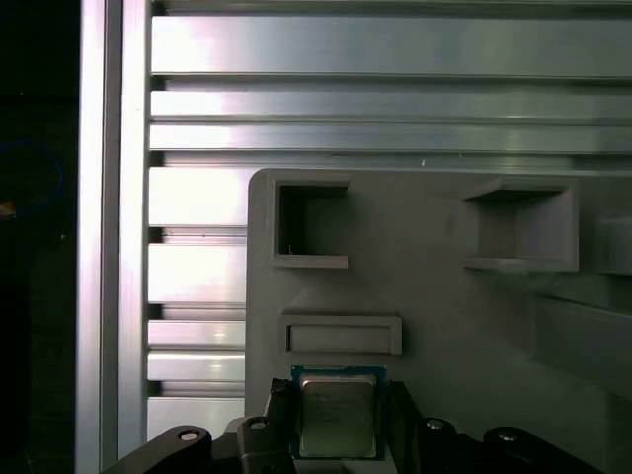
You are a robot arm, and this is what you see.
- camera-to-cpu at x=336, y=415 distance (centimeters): 14.5
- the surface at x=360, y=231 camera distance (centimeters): 19.5
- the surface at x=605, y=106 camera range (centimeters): 20.4
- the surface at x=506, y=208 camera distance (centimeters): 19.3
